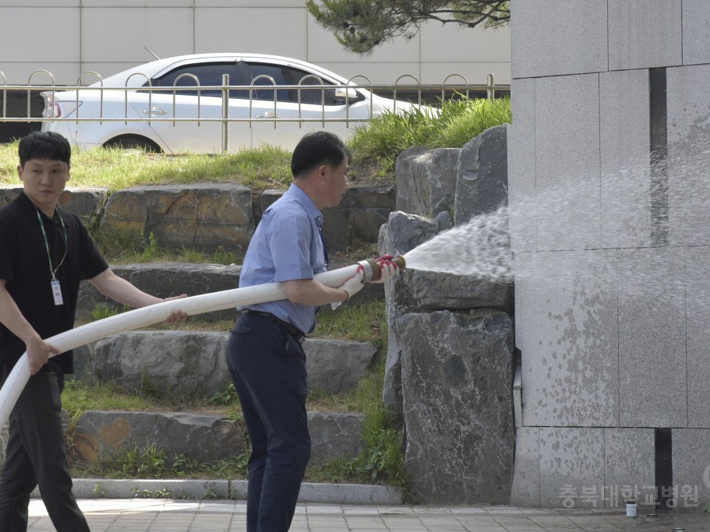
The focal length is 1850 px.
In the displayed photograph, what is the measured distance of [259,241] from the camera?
755 cm

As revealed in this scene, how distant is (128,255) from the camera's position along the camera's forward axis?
14.9 meters

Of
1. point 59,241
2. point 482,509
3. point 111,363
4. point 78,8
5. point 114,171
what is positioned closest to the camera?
point 59,241

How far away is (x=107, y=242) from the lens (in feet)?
49.8

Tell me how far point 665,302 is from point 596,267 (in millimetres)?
465

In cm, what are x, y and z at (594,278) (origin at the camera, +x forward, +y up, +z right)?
(1070, -7, 138)

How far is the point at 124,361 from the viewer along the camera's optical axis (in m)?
12.6

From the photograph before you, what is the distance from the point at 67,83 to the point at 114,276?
26.5 m

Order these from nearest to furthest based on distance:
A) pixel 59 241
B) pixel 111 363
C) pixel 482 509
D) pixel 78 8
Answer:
pixel 59 241 < pixel 482 509 < pixel 111 363 < pixel 78 8

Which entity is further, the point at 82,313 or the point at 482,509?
the point at 82,313

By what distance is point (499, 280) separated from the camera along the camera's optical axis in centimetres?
1115

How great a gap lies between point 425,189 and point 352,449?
2.47m

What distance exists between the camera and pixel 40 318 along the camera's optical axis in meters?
7.35

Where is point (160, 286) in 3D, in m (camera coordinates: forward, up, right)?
(13.90, -0.15, -1.46)

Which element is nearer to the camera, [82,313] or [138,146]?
[82,313]

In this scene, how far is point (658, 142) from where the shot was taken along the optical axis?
34.7ft

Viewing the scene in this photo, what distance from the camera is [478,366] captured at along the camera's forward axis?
10.9 metres

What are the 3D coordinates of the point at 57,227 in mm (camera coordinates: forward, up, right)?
(7540, 156, -1217)

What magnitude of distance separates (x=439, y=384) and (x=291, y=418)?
12.1 ft

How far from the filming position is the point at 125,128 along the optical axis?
20.0m

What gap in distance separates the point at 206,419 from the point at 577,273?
256cm

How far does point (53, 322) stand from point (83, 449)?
424 cm

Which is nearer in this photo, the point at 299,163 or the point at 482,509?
the point at 299,163
